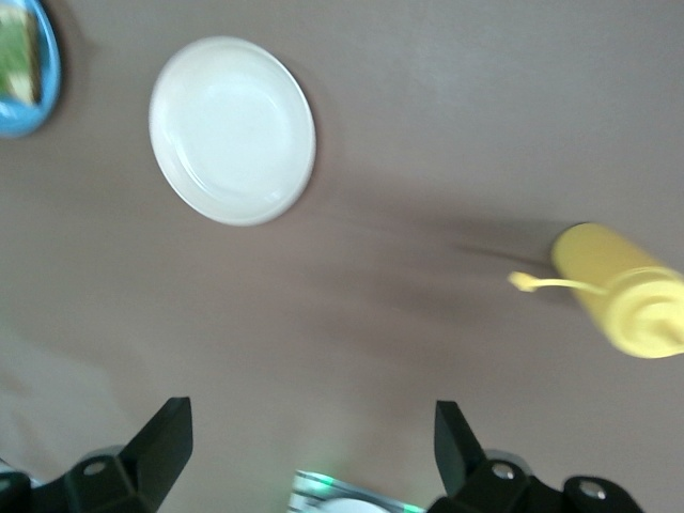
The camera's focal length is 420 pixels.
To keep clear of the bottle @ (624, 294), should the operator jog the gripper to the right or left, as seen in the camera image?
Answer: left
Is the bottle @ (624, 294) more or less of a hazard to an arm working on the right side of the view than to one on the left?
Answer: more
